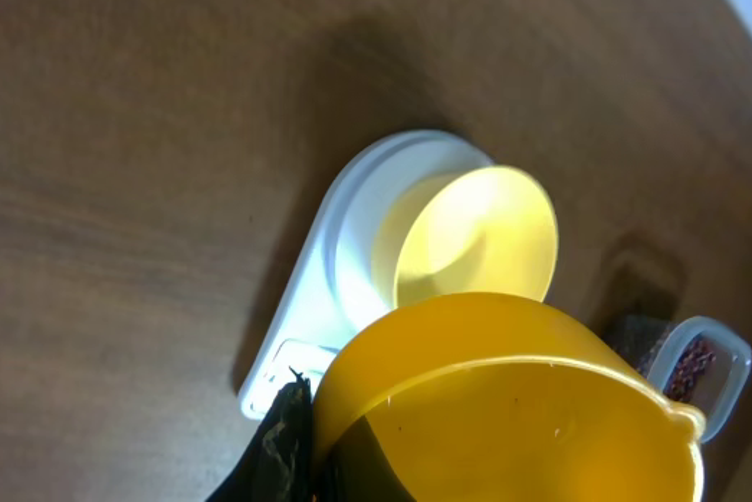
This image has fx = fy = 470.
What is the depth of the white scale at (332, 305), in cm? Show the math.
True size ≈ 22.1 cm
Edges: (244, 413), (440, 132)
Size in the image = √((440 − 244)² + (413 − 132)²) = 343 px
Depth = focal length × true size ÷ size in the image = 470 × 22.1 ÷ 343 = 30.3 cm
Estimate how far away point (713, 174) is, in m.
0.51
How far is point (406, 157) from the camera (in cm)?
28.3
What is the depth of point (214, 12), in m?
0.25
